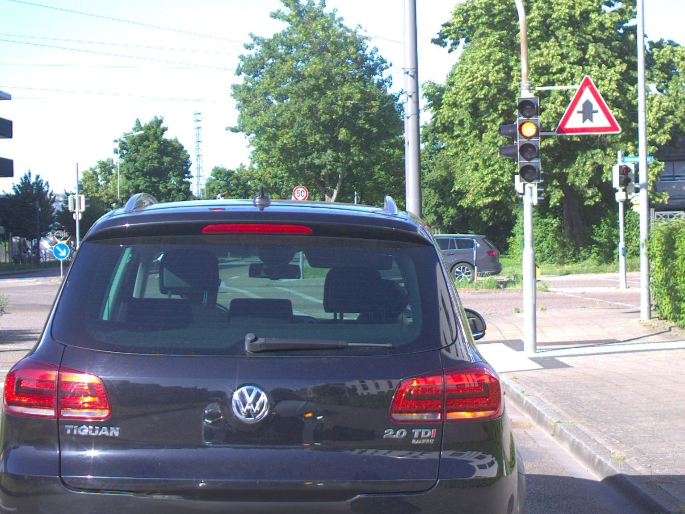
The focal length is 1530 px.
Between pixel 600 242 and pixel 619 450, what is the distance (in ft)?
139

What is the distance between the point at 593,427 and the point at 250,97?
5943 cm

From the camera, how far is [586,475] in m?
10.2

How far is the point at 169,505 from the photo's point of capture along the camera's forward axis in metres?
4.58

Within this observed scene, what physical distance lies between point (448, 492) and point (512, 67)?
45.4 metres

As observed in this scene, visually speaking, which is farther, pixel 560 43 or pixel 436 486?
pixel 560 43

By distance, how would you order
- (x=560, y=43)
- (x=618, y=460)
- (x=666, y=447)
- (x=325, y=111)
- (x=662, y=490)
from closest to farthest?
(x=662, y=490), (x=618, y=460), (x=666, y=447), (x=560, y=43), (x=325, y=111)

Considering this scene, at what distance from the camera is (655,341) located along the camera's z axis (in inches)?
814

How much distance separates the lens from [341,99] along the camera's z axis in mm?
65634

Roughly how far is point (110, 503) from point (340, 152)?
63.2 meters

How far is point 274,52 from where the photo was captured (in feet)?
223

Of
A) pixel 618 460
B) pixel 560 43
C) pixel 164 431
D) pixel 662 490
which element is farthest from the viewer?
pixel 560 43

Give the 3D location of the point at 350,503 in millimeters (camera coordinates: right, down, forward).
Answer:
(25, 748, 4684)

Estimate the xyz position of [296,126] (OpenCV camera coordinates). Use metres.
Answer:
(-2.05, -5.73, 67.70)

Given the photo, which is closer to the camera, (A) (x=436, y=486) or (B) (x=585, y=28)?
(A) (x=436, y=486)

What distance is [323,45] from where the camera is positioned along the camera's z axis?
220 ft

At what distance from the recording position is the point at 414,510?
460cm

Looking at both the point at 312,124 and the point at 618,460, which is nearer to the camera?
the point at 618,460

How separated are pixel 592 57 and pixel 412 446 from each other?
45.8 m

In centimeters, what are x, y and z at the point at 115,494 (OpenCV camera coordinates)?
(-69, 71, 464)

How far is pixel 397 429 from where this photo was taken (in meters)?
4.71

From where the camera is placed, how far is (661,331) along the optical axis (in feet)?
72.3

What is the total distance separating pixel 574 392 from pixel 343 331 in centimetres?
987
